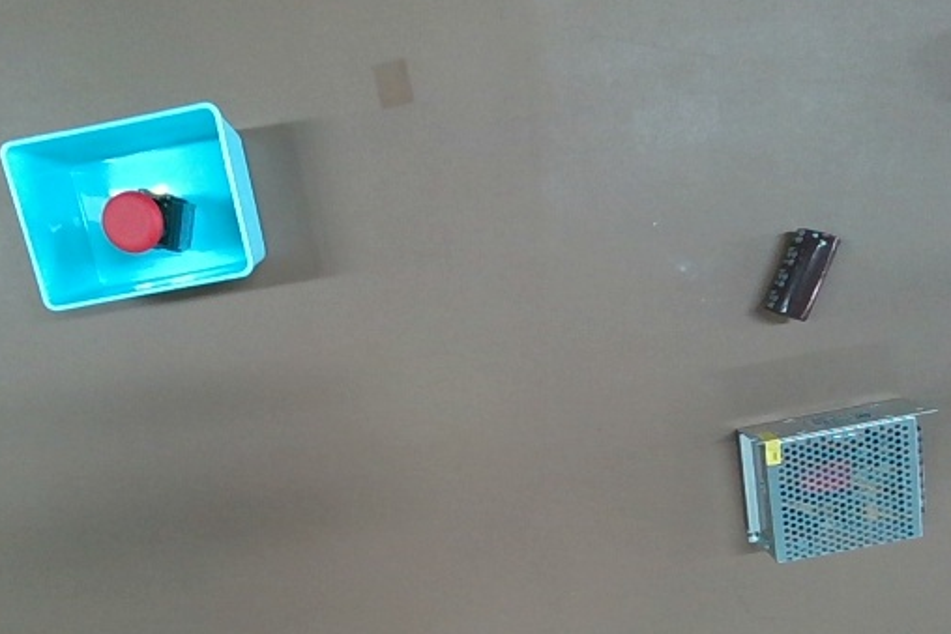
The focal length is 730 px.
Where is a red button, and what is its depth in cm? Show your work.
Position in the image: (133, 219)
Edges: (111, 199), (156, 244)
Apparent size = sqrt((156 - 111)^2 + (244 - 199)^2) = 64 px
True size ≈ 3.8 cm
Distance from the camera = focal length * true size / apparent size = 730 * 3.8 / 64 = 43.3 cm
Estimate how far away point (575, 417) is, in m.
0.56
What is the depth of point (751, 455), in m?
0.55
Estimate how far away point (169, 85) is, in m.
0.51
